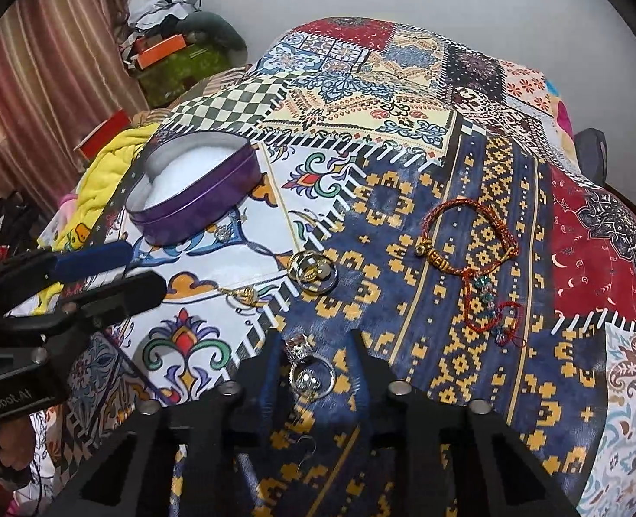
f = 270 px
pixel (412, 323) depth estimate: 128 mm.
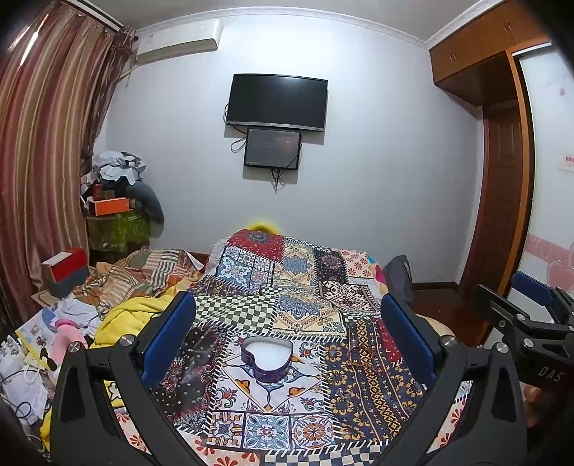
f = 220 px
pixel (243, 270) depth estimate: 821 mm.
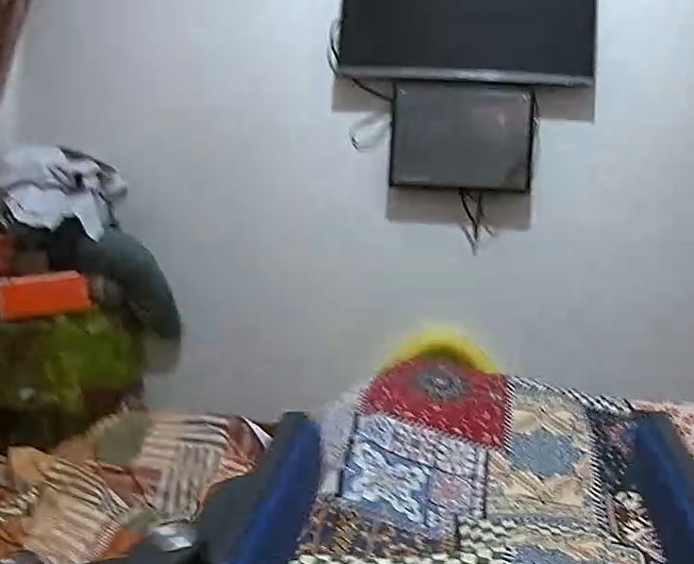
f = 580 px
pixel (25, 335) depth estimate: 1500 mm.
